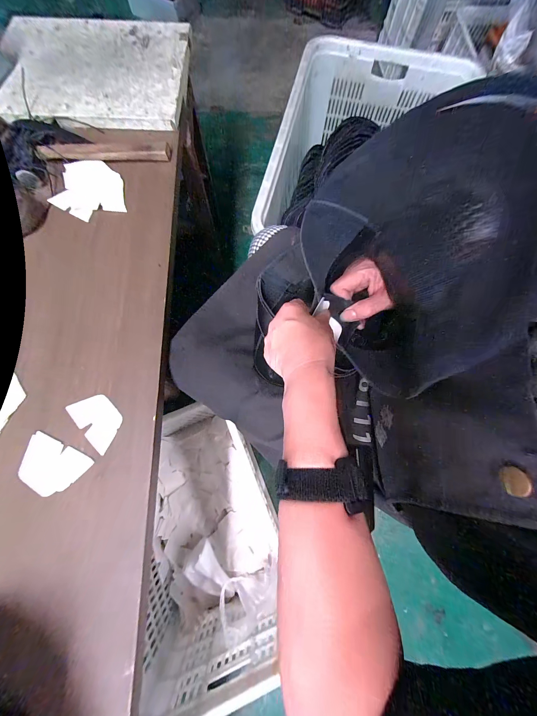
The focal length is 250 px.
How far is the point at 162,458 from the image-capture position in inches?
28.71

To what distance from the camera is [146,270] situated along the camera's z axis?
0.412 m

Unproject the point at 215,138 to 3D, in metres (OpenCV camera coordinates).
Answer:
(-0.213, -0.874, 1.001)

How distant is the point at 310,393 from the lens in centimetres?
20.6

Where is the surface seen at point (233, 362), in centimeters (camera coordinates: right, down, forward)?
(-5.5, 0.7, 40.0)

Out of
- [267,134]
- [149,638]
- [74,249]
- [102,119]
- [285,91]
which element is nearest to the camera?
[74,249]

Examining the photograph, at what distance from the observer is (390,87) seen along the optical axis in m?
0.770

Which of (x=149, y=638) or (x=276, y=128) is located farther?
(x=276, y=128)

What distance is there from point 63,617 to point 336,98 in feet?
4.496

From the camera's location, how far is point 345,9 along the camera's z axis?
132.2 centimetres

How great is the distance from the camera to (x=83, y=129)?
49.1cm

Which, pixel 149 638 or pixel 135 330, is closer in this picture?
pixel 135 330

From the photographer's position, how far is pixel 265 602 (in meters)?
0.558

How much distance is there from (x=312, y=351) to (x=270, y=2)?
2.351 metres

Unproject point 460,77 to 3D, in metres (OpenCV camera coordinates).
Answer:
(0.572, -0.833, 0.747)

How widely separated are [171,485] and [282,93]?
185.2 cm

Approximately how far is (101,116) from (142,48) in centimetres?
20.0

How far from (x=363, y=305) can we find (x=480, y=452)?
0.171 m

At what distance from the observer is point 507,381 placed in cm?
16.6

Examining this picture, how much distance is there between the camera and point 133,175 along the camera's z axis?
46.7cm

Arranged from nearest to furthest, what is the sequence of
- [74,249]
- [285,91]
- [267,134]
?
[74,249] → [267,134] → [285,91]

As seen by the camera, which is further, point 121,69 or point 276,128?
point 276,128

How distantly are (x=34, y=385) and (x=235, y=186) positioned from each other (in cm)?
99.8
